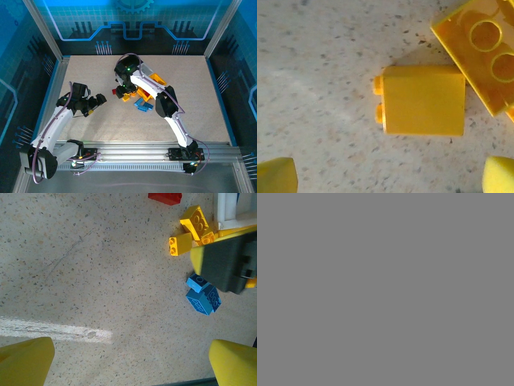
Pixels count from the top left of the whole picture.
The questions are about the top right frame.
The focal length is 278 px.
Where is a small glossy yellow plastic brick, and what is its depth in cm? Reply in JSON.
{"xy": [425, 100], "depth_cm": 12.9}
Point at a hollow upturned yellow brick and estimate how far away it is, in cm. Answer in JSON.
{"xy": [497, 47], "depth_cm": 11.1}
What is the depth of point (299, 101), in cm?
15.8
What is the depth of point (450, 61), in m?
0.137
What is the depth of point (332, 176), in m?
0.171
